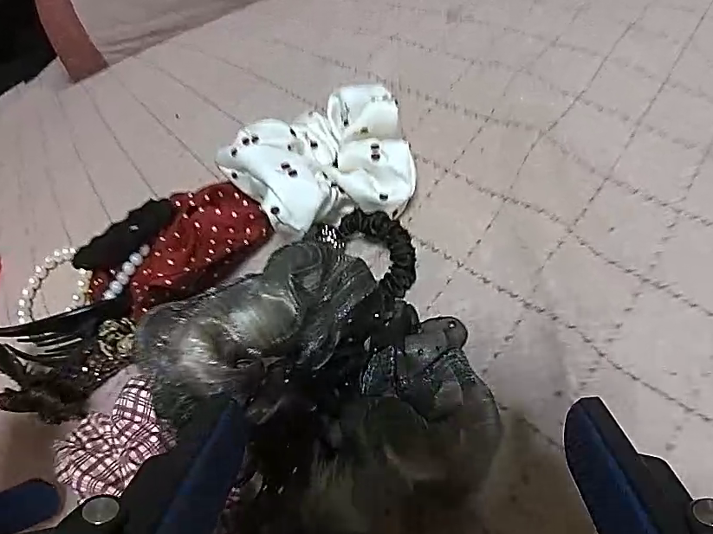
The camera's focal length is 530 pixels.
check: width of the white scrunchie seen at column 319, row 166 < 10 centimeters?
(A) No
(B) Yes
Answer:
(B) Yes
